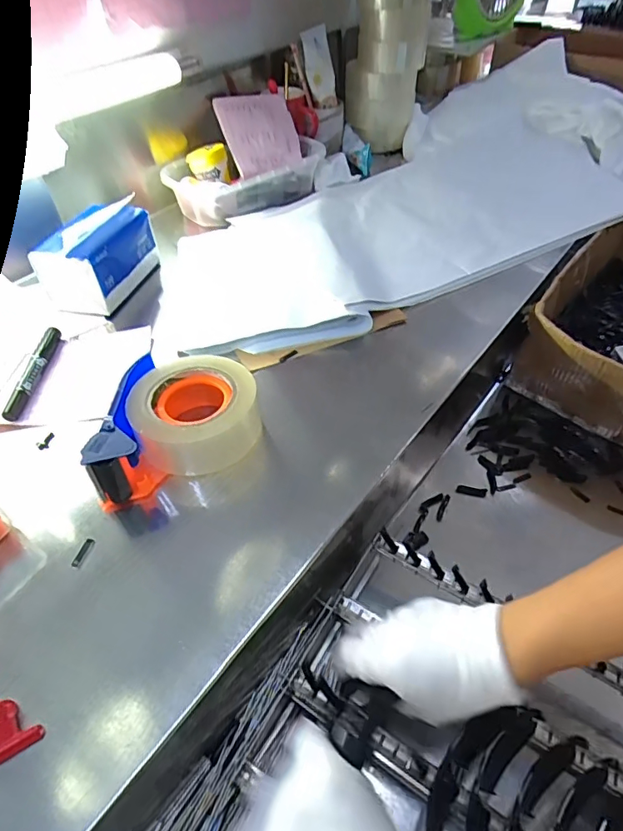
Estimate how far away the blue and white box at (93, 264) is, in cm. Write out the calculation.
Opposite edges: (45, 293), (149, 215)
Physical size parallel to the image plane ≈ 17.6 cm
Apparent size = √((149 − 45)² + (293 − 215)²) = 130 px
Focal length ≈ 500 px
Distance from the camera = focal length × physical size / apparent size = 500 × 17.6 / 130 = 67.7 cm
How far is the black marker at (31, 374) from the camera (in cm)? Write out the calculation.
Opposite edges: (56, 328), (7, 421)
Physical size parallel to the image plane ≈ 12.2 cm
Apparent size = √((56 − 7)² + (421 − 328)²) = 105 px
Distance from the camera = focal length × physical size / apparent size = 500 × 12.2 / 105 = 58.1 cm
